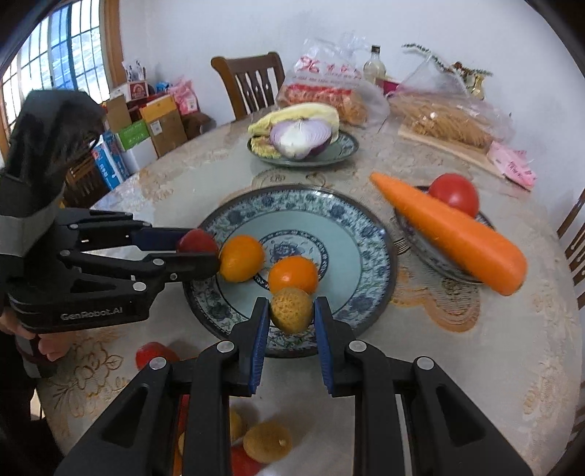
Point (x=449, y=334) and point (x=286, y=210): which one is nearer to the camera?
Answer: Point (x=449, y=334) is nearer.
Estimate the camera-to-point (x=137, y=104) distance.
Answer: About 117.2 cm from the camera.
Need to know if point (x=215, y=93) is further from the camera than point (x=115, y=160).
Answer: Yes
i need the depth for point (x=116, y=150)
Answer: It's roughly 107.2 cm from the lens.
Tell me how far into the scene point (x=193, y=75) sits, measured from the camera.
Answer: Point (x=193, y=75) sits about 120.2 cm away.
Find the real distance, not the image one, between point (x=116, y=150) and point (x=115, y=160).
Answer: roughly 9.6 cm
